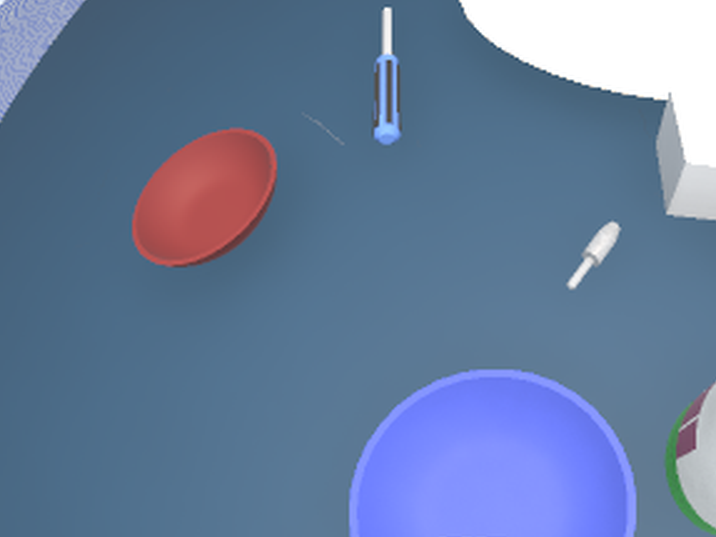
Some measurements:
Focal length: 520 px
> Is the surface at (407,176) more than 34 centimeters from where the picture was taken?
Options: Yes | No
No
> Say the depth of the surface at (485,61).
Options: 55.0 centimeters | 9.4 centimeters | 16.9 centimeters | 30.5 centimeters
30.5 centimeters
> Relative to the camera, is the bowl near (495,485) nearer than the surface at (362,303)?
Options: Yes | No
Yes
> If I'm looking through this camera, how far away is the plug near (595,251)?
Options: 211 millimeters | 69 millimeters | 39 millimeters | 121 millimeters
211 millimeters
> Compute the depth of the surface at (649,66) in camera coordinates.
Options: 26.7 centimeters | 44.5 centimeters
26.7 centimeters
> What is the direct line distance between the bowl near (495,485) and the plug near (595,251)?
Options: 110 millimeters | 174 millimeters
110 millimeters
